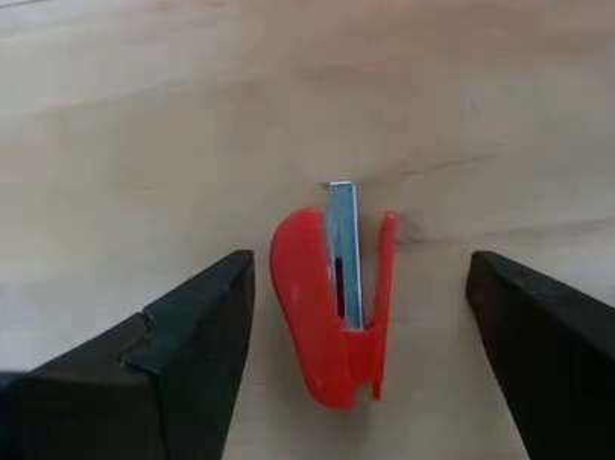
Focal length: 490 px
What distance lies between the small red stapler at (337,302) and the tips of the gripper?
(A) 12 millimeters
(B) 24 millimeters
(A)
